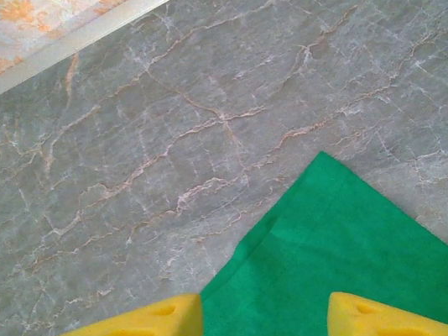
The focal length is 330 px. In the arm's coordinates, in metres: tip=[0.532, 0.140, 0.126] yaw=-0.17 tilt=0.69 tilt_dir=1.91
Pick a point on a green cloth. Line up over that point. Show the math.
Green cloth: at (333, 235)
Where the gripper would land: (330, 269)
Offset right in the picture ≈ 0.002 m
Offset up in the picture ≈ 0.019 m
Picture right, in the arm's axes = (cos(yaw), sin(yaw)) = (cos(-0.17), sin(-0.17)) = (0.986, -0.169)
Picture up, in the arm's axes = (-sin(yaw), cos(yaw)) = (0.169, 0.986)
Move = offset right × picture right + offset up × picture up = 0.002 × (0.986, -0.169) + 0.019 × (0.169, 0.986) = (0.005, 0.018) m
Goal = tip + move = (0.532, 0.140) + (0.005, 0.018) = (0.537, 0.158) m
Distance to move = √(0.005² + 0.018²) = 0.019 m
Lined up already (within 0.02 m)? 0.019 < 0.02, so yes
